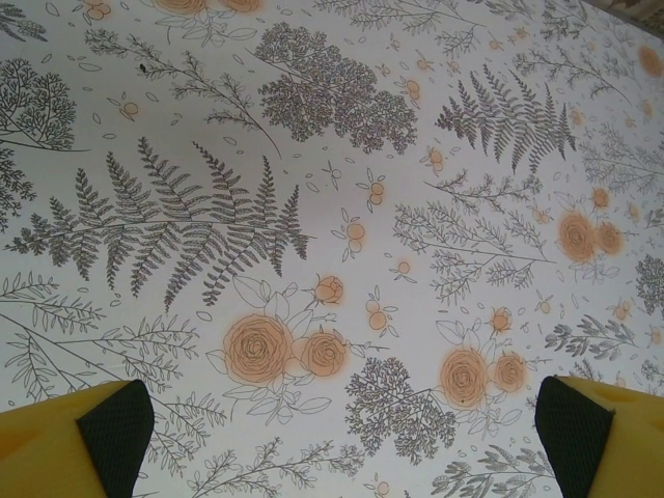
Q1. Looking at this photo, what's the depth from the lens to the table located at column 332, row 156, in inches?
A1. 11.0

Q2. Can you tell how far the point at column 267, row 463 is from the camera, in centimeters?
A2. 22.6

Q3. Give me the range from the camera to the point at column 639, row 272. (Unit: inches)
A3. 14.8

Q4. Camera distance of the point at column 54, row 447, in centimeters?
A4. 6.5

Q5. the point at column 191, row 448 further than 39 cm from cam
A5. No

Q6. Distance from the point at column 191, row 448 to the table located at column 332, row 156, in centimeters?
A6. 19.8

